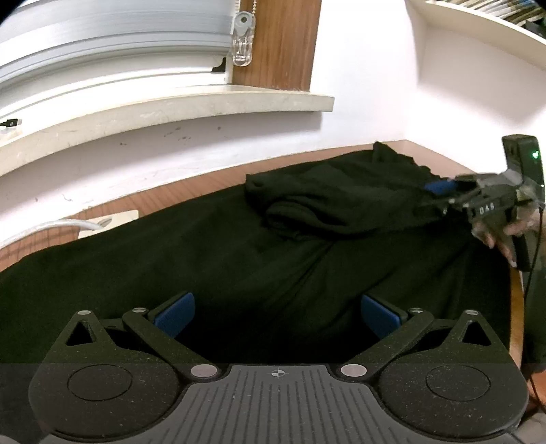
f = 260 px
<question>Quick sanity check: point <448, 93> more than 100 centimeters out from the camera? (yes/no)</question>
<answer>No.</answer>
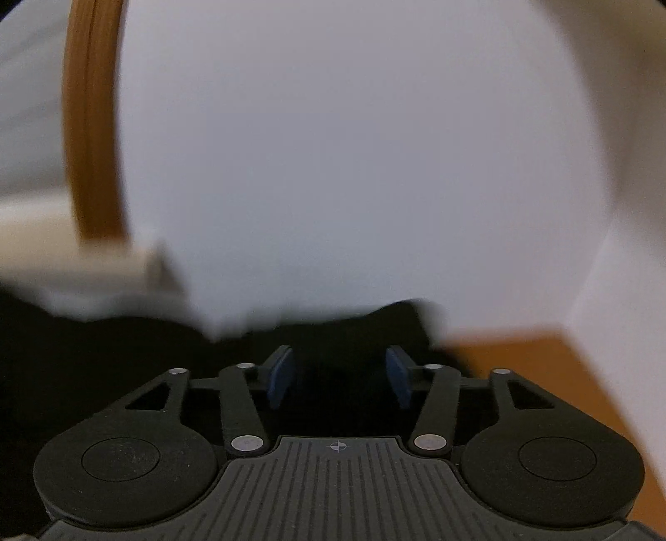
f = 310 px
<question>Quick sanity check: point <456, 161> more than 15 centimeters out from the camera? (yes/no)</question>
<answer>Yes.</answer>
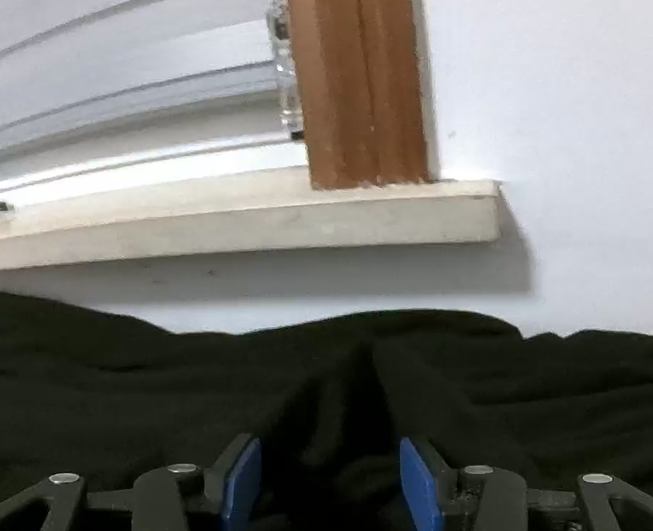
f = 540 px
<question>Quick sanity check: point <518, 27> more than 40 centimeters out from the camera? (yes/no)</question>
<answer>No.</answer>
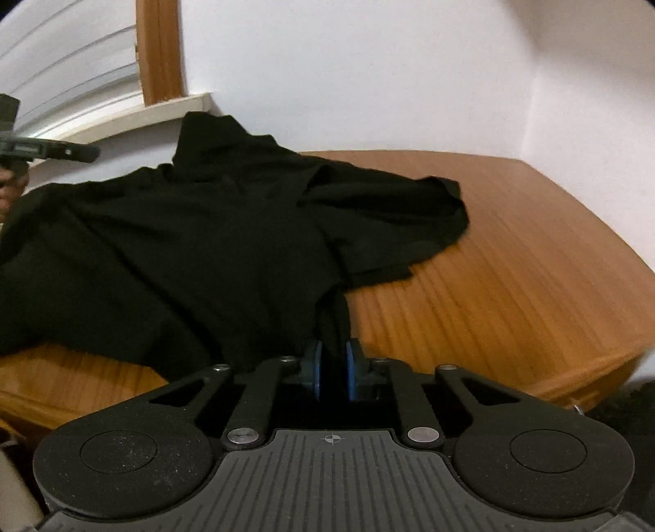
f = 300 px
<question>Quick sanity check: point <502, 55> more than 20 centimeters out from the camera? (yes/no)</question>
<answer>Yes.</answer>
